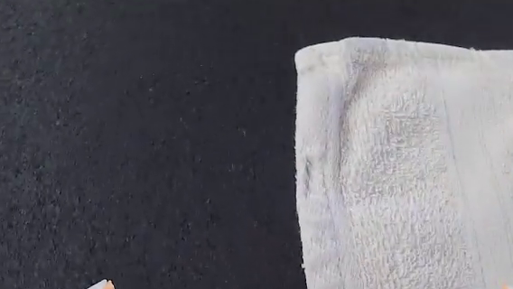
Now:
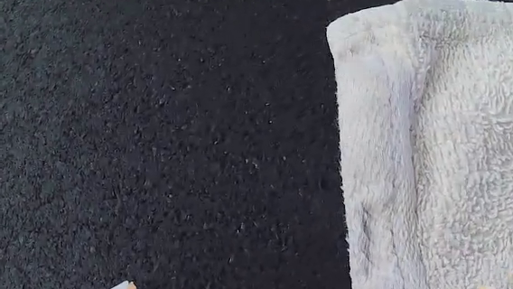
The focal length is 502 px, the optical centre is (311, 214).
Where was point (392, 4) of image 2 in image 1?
[337, 41]
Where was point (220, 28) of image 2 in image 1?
[227, 48]
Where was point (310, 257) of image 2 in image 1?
[272, 186]
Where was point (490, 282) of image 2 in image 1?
[387, 212]
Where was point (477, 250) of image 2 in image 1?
[378, 192]
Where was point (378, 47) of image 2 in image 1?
[325, 68]
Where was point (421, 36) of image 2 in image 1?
[353, 62]
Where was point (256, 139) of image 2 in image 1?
[245, 116]
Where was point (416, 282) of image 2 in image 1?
[336, 204]
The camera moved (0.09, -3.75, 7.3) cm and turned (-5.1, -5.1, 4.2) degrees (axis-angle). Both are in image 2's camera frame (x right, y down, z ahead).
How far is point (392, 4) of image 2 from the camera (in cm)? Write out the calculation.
Same point in image 1: (337, 41)
Lens distortion: too large to triangulate
Depth by eye ≈ 13.2 cm
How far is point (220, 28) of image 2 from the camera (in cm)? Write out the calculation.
Same point in image 1: (227, 48)
Lens distortion: too large to triangulate
Depth by eye ≈ 13.1 cm
